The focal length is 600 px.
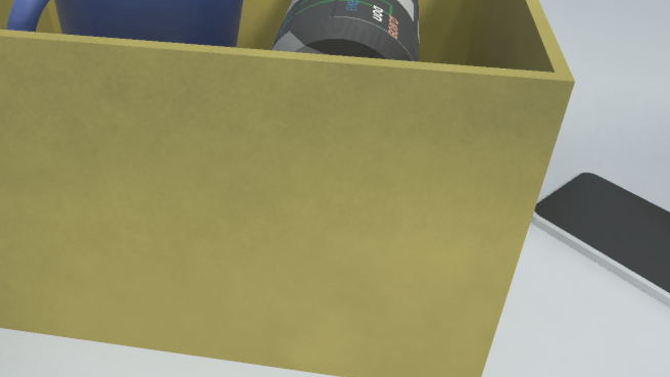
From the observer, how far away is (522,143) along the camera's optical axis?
20.9 cm

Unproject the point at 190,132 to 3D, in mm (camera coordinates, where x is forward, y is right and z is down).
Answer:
(221, -54, -21)

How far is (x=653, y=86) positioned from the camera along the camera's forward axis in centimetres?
55.6

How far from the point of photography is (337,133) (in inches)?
8.43

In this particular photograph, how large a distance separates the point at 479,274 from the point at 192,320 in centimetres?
13.6

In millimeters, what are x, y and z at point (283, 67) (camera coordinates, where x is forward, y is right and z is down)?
(200, -17, -40)

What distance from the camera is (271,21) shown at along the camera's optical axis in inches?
15.64

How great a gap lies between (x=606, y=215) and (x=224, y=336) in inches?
10.03

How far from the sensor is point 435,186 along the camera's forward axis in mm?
224

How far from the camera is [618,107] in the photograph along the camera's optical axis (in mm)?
523

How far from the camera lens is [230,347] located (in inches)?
11.76

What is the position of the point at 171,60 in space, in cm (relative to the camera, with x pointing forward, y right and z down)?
(20.3, -5.6, -4.4)

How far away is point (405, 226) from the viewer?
0.24 meters

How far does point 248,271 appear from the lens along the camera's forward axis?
0.864 ft
